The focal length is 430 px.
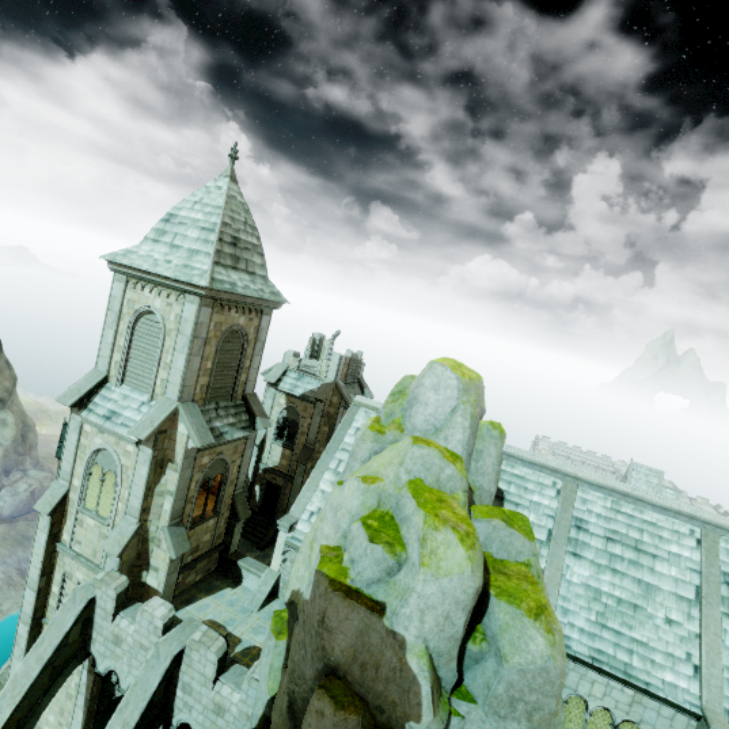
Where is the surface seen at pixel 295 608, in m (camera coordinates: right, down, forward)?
(-1.90, 6.76, 12.30)

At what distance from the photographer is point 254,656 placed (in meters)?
18.0

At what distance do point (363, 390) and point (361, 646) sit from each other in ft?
85.9

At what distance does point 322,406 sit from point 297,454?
4.08 metres

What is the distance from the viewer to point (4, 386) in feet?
206

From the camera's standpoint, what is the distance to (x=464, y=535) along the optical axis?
9.65 meters

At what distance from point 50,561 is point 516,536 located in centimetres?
1998

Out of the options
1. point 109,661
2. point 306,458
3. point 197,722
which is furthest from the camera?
point 306,458

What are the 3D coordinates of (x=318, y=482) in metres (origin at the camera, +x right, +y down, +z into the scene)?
(-2.37, 6.14, 22.90)

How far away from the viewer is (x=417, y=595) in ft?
30.4

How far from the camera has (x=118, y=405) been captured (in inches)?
737

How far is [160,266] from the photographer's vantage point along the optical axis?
18.0 metres

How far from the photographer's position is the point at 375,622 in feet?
30.9

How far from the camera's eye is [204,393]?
1927 centimetres

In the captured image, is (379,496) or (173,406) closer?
(379,496)

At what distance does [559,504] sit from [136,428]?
1902 cm

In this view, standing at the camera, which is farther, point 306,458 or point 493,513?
point 306,458

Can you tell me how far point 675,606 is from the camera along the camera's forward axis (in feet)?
58.5

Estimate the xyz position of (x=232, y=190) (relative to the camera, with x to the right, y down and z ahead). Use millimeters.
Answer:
(-5953, -7899, 19766)

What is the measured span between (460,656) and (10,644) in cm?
6173

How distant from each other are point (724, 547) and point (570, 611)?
756cm

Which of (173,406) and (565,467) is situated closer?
(173,406)

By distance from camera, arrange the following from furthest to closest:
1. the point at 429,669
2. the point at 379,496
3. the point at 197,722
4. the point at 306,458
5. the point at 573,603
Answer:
the point at 306,458 > the point at 573,603 > the point at 197,722 > the point at 379,496 > the point at 429,669
